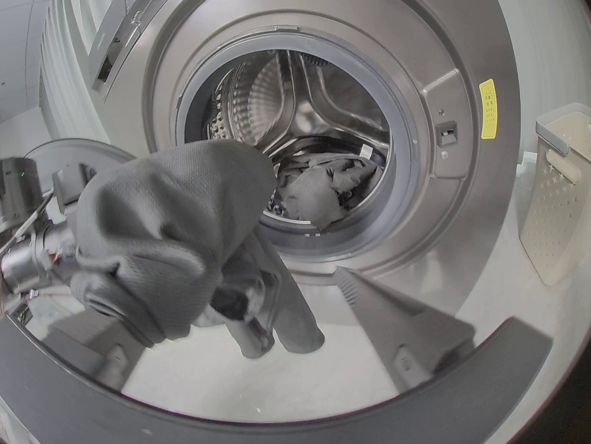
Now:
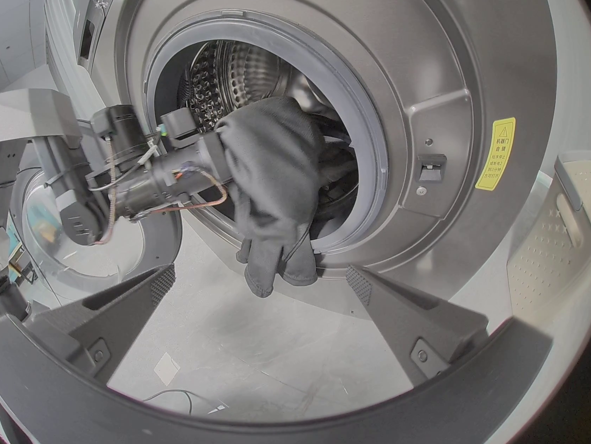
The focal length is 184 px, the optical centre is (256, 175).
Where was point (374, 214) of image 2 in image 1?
[413, 188]
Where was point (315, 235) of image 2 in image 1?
[354, 235]
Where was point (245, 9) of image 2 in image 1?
[293, 26]
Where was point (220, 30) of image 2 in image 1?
[271, 43]
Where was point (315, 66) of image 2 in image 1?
[355, 65]
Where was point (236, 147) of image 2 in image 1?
moved
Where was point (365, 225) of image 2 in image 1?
[406, 201]
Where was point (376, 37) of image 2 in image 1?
[393, 42]
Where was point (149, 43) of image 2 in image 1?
[187, 60]
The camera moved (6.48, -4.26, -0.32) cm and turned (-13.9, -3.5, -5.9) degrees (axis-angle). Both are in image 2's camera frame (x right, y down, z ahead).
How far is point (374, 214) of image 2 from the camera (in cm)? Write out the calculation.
In image 1: (413, 188)
Lens distortion: too large to triangulate
Estimated depth ≈ 15.2 cm
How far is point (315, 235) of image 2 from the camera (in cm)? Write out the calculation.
In image 1: (354, 235)
Lens distortion: too large to triangulate
Estimated depth ≈ 24.7 cm
